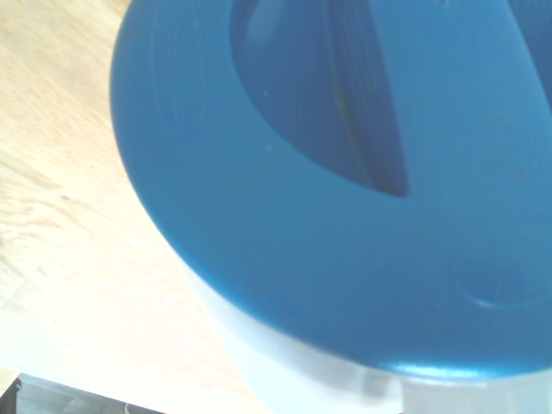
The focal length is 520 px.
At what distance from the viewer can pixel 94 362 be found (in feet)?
1.480

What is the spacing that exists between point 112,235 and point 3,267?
2.96 inches

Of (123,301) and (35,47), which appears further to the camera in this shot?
(123,301)

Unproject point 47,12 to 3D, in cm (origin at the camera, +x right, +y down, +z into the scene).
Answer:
(-12.8, -10.6, 29.3)

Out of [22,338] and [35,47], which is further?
[22,338]

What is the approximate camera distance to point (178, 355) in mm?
478

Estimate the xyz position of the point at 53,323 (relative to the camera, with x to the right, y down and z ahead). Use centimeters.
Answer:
(-17.3, 9.4, 40.9)

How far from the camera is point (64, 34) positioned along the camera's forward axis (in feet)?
0.987

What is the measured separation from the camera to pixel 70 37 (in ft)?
0.992

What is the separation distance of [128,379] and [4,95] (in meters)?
0.281

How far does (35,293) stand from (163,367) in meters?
0.147

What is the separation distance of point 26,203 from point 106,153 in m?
0.063

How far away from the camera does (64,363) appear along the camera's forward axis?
440 mm

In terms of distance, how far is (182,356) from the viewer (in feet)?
1.576

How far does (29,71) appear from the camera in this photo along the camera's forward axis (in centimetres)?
30.6

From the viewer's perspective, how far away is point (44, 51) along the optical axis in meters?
0.303

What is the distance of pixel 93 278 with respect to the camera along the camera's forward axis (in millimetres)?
396

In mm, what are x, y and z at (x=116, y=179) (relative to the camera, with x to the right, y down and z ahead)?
(-110, -15, 358)

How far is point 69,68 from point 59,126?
0.124 ft

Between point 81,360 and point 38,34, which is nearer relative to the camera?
point 38,34

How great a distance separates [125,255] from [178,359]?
137 mm
